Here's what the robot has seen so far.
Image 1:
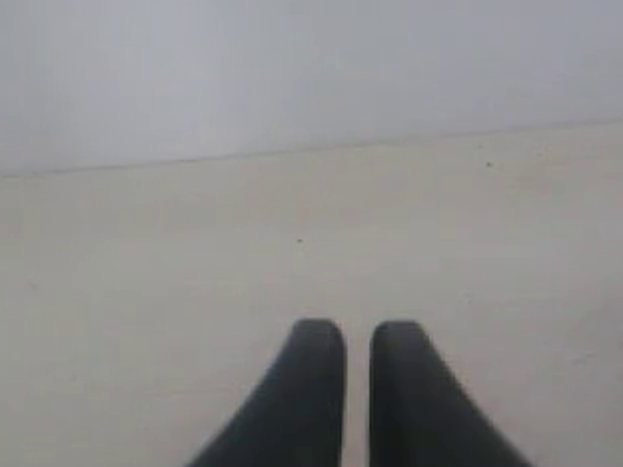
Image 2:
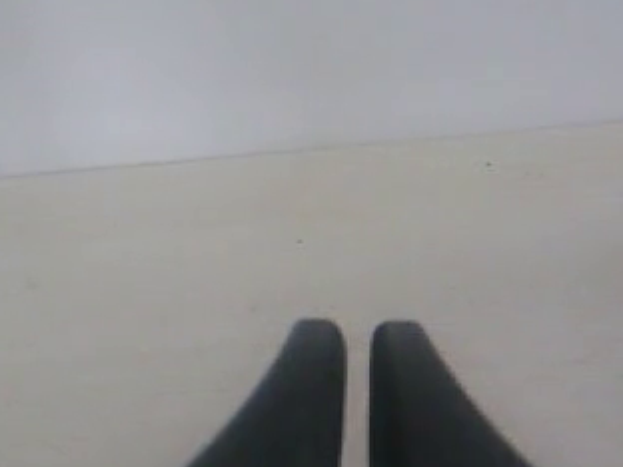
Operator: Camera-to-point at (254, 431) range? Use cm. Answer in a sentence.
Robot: The camera is 8.8 centimeters from the point at (254, 431).
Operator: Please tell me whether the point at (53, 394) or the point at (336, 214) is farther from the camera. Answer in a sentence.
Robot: The point at (336, 214) is more distant.
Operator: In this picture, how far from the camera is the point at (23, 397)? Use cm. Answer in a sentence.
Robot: That's 48.2 centimeters.
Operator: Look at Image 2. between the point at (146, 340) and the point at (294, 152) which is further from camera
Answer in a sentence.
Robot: It would be the point at (294, 152).
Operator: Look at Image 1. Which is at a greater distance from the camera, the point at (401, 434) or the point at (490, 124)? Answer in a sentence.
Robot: The point at (490, 124) is the farther one.
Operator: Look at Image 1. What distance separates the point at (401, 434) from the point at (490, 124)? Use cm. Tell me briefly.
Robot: Approximately 61.8 centimeters.
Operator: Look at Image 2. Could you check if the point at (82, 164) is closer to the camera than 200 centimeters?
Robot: Yes
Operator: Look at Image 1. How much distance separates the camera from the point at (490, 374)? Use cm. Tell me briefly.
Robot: About 45.5 centimeters from the camera.
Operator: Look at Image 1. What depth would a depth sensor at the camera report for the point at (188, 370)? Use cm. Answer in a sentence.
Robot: The depth is 48.6 centimeters.
